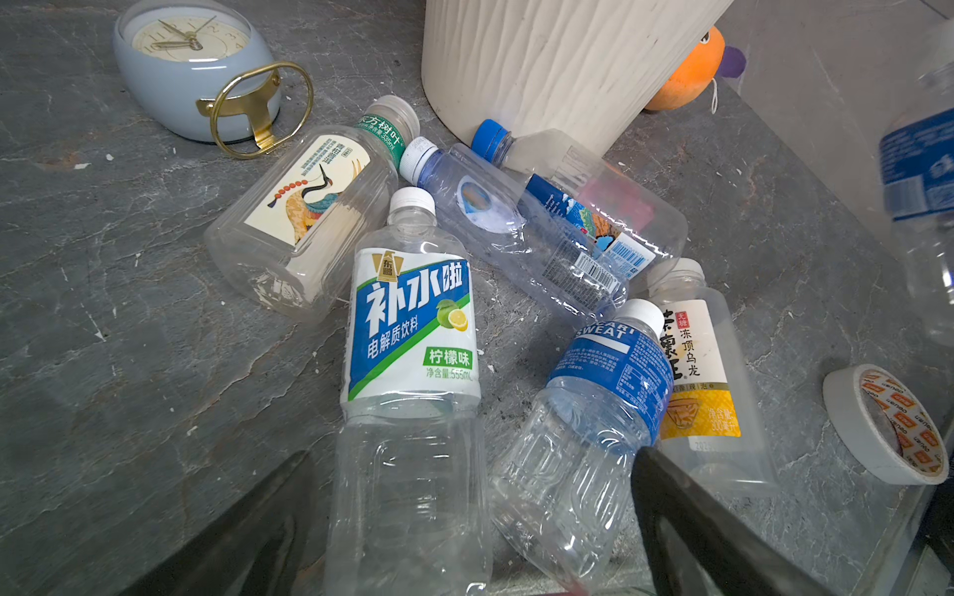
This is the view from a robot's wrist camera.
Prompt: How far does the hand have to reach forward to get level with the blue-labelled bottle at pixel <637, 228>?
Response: 17.0 cm

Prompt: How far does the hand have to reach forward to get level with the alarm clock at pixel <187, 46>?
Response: 19.3 cm

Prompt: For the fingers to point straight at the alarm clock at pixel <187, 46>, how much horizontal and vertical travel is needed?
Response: 18.2 cm to the left, then 11.8 cm up

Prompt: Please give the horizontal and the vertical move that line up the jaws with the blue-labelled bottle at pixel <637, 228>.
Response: 11.9 cm to the right, then 1.1 cm up

